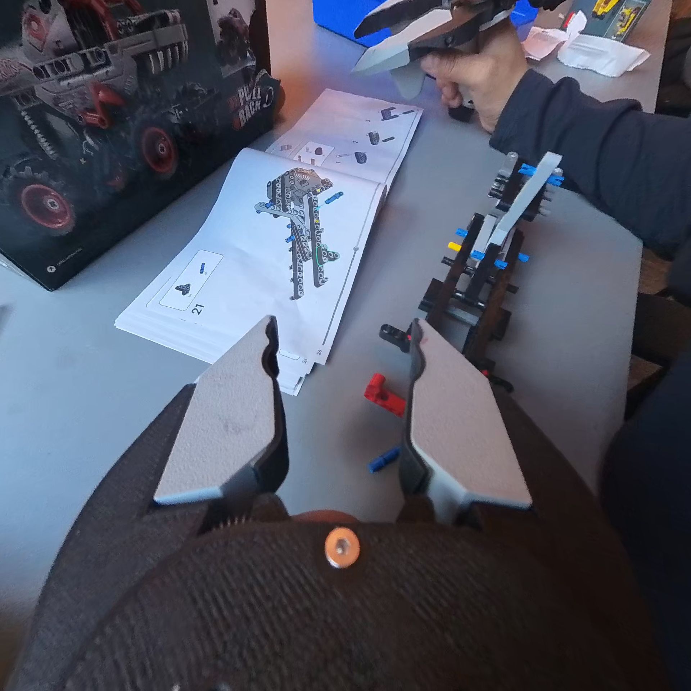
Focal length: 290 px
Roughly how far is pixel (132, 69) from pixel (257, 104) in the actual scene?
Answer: 5.0 inches
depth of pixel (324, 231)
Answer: 8.7 inches
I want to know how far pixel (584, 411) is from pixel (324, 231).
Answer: 8.6 inches
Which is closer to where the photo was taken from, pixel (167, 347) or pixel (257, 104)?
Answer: Pixel (167, 347)
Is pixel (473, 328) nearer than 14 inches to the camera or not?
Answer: Yes
